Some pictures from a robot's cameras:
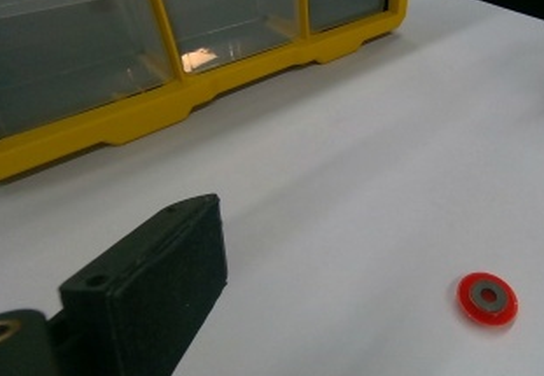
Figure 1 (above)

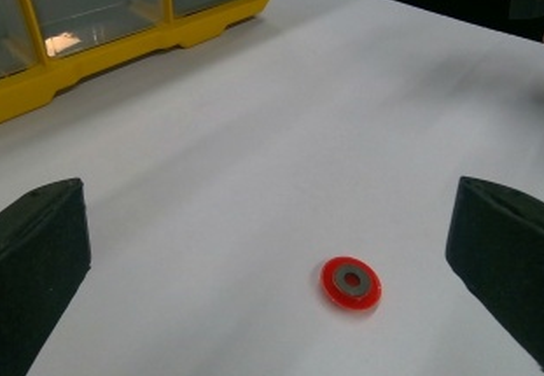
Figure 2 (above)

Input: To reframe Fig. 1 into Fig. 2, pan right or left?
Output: Right.
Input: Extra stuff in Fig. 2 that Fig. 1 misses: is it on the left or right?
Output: Right.
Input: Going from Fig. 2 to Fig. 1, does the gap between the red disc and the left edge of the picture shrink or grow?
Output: Grow.
